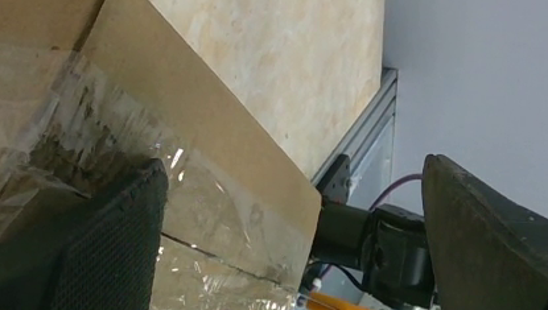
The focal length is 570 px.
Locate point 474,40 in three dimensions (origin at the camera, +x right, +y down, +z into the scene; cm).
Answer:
(27.1, -15.5, 74.9)

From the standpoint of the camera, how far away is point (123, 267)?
0.116 m

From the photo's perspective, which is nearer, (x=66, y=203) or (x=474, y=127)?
(x=66, y=203)

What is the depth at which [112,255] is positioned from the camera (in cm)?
11.0

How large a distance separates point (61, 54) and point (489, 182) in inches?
32.53

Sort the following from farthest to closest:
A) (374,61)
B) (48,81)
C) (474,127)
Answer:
1. (474,127)
2. (374,61)
3. (48,81)

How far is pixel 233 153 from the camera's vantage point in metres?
0.184

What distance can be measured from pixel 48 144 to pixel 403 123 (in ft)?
2.619

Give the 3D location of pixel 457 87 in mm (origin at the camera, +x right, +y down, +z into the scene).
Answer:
(262, -96, 798)

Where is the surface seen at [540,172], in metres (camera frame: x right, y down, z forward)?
(0.380, 0.024, 0.804)

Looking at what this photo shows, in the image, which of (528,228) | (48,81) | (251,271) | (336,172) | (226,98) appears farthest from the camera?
(336,172)

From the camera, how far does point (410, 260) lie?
53.4 centimetres

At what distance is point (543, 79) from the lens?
2.401ft

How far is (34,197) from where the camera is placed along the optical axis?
0.117m

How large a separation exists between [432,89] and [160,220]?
0.729 m

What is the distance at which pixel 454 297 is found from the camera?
11.9 cm

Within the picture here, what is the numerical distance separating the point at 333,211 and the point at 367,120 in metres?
0.202

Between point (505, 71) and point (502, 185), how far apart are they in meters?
0.186

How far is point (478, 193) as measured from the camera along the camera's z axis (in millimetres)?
115

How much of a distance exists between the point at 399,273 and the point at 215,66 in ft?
0.898

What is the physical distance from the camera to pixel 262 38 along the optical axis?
1.451ft

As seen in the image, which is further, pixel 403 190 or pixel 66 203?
pixel 403 190

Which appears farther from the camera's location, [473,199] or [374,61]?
[374,61]
